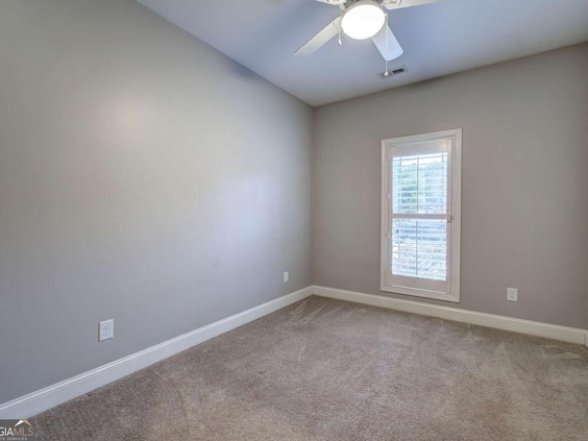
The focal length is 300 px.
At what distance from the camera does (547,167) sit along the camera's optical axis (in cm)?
263

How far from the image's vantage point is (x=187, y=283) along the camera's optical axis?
2.56 metres

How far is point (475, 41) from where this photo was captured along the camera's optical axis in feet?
8.18

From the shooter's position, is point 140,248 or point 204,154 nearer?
point 140,248

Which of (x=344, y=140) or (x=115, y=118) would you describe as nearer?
(x=115, y=118)

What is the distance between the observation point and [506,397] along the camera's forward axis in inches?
71.1

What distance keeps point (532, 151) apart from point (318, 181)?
2357 millimetres

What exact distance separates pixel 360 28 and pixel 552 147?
219 cm

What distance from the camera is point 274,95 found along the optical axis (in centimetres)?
347

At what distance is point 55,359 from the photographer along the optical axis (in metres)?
1.82

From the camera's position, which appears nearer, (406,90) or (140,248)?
(140,248)

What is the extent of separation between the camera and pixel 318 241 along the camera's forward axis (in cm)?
413

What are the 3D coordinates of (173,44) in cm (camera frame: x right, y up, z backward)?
(-96, 141, -242)

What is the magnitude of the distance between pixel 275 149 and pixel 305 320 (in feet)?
6.43

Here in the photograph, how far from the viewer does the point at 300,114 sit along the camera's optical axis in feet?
12.9

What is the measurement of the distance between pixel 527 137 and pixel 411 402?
8.42 ft

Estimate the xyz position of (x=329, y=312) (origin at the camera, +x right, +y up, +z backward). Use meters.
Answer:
(0.42, -1.06, -3.43)

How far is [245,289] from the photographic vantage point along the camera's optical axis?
312cm

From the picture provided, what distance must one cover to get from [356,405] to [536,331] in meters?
2.09

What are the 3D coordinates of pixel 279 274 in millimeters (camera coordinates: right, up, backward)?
(-164, -655, -3601)

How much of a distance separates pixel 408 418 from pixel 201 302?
1.83 meters

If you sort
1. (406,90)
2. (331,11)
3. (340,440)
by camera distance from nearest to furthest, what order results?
(340,440) → (331,11) → (406,90)

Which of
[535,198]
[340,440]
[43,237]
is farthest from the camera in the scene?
[535,198]
